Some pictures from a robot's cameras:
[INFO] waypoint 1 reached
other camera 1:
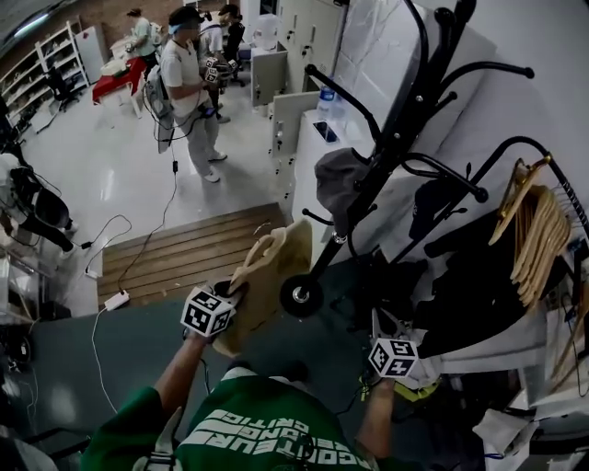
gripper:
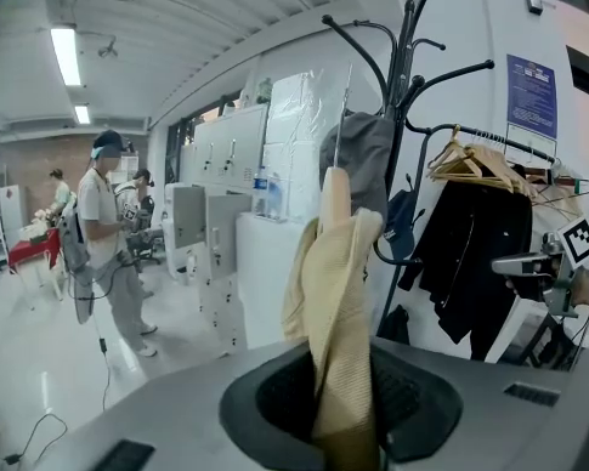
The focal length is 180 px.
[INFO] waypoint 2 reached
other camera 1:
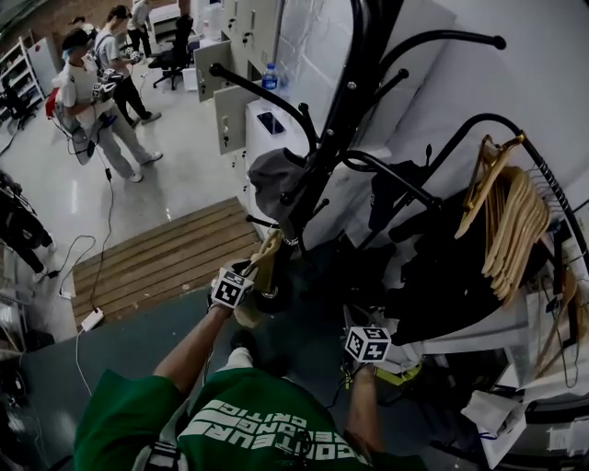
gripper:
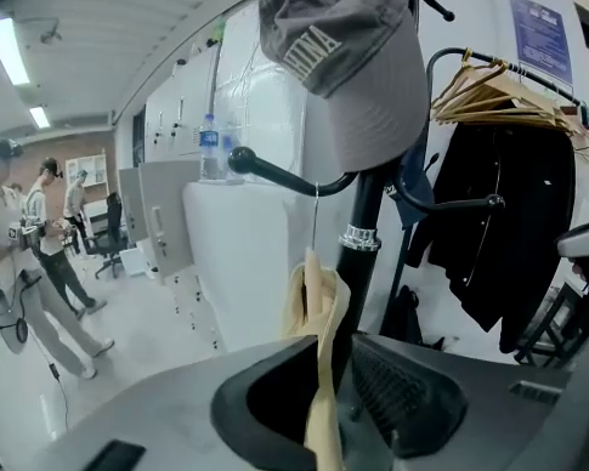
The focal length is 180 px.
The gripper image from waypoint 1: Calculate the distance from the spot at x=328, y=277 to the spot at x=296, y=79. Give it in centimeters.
94.9
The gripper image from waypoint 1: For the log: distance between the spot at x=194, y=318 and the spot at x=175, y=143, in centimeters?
356.5
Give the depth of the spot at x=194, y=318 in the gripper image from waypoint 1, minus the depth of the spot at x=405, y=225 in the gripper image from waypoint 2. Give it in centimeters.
137.9
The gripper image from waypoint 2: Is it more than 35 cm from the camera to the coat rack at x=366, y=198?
no
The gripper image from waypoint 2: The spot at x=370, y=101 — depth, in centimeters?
12.2
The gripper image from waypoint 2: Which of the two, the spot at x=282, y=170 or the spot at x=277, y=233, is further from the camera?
spot at x=277, y=233
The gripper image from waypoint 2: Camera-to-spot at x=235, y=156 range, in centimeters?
13.4
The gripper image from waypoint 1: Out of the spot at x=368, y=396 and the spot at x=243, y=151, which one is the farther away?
spot at x=243, y=151
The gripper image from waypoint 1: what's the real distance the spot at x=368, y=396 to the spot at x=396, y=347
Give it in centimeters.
2.9
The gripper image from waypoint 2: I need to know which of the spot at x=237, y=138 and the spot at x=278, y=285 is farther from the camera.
spot at x=237, y=138
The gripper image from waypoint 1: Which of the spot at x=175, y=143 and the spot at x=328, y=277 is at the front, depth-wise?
spot at x=328, y=277
